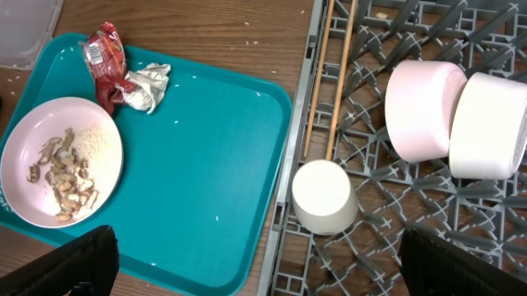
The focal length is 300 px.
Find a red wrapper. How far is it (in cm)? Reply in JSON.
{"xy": [105, 56], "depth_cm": 44.2}
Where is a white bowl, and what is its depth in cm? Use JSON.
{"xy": [65, 112], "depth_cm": 44.3}
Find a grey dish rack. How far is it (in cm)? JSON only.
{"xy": [427, 30], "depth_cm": 41.6}
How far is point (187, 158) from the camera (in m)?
0.427
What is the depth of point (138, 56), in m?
0.462
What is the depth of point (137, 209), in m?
0.420
